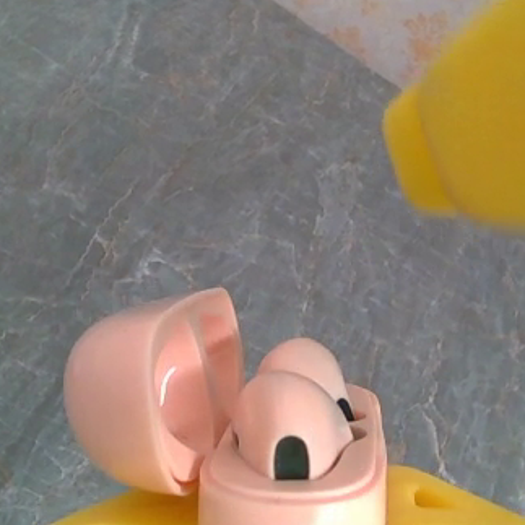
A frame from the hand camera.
Reading across the image the way English is read, which one comes earlier, the lid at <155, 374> or the pink earbud at <291, 431>?
Answer:
The lid.
After swapping the lid with the pink earbud at <291, 431>, is the lid on the left or right side of the pink earbud at <291, 431>, as seen by the camera?
Answer:
Right.
